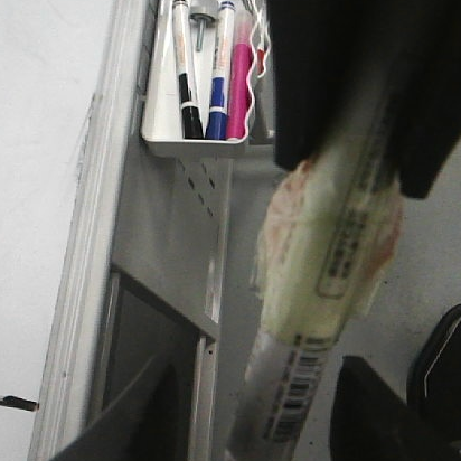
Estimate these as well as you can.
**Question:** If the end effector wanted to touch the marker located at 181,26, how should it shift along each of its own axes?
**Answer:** 5.8 centimeters to the left, 7.5 centimeters up and 41.3 centimeters forward

